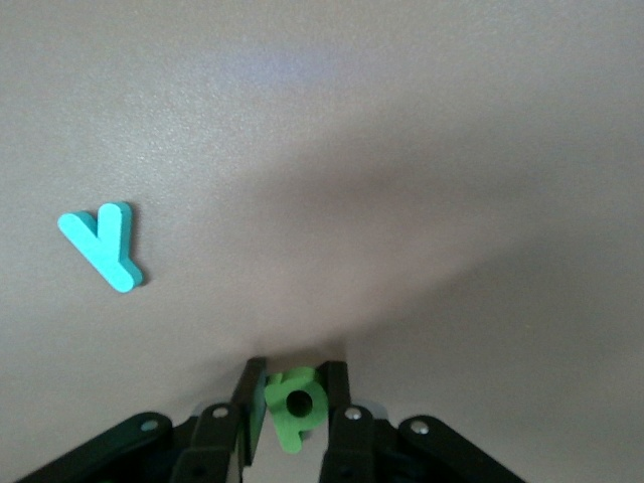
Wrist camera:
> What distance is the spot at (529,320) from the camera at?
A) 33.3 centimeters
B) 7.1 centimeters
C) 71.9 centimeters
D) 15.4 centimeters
D)
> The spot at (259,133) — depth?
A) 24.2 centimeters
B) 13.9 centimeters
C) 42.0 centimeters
B)
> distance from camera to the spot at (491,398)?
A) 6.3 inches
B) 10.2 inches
A)
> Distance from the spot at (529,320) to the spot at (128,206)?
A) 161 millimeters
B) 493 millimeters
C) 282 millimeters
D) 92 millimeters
A)
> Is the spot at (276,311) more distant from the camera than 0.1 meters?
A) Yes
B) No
A)
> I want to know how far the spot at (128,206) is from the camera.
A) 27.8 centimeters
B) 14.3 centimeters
B)
